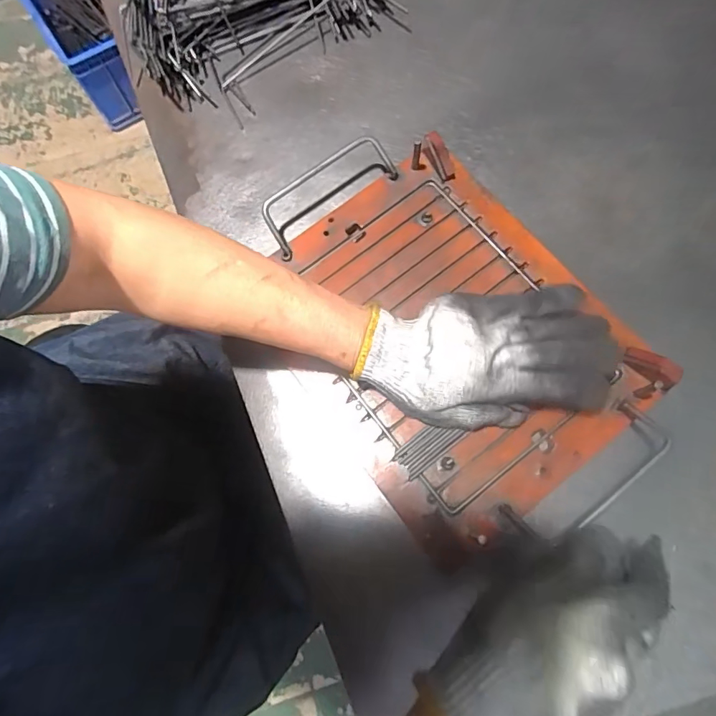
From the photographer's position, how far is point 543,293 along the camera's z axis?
373 millimetres

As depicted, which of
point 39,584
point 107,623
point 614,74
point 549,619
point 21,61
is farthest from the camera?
point 21,61

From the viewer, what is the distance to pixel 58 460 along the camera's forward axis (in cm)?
23.3

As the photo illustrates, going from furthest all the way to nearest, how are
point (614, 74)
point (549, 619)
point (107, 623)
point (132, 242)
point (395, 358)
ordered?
1. point (614, 74)
2. point (395, 358)
3. point (132, 242)
4. point (549, 619)
5. point (107, 623)

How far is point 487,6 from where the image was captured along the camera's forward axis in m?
0.52

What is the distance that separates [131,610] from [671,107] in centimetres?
61.9

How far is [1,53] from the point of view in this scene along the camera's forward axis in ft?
4.81

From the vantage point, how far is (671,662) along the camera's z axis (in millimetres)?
336

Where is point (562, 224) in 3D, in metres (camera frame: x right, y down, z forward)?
(0.195, -0.127, 0.443)

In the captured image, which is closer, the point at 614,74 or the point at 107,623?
the point at 107,623

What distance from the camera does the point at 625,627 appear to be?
242 millimetres

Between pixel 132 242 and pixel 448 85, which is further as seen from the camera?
pixel 448 85

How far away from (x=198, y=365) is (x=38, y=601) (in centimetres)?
40.3

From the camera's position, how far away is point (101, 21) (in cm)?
119.1

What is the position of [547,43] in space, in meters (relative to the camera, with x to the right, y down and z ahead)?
(0.204, -0.338, 0.499)

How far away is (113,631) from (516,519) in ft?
0.87

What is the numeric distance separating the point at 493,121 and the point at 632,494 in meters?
0.37

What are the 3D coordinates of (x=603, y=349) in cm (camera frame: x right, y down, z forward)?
(18.1, -0.7, 34.3)

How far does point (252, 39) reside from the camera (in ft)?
1.67

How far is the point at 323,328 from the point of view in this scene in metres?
0.34

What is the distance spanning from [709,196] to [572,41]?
22.2 cm

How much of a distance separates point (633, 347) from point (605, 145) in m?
0.22

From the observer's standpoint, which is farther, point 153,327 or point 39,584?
point 153,327
